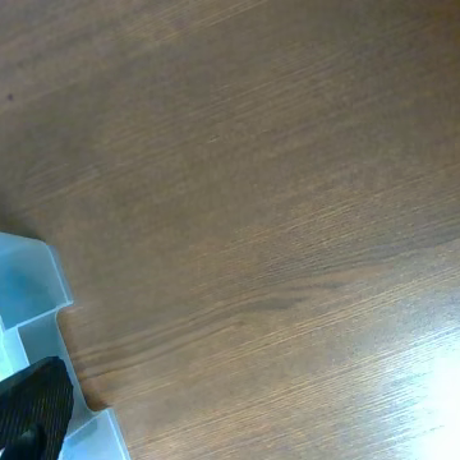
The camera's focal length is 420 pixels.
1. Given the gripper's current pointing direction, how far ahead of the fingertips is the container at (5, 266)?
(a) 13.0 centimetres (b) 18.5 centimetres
(b) 18.5 centimetres
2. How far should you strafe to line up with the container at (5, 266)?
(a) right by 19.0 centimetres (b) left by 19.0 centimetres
(b) left by 19.0 centimetres
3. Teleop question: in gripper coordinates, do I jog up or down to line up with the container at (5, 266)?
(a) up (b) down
(b) down
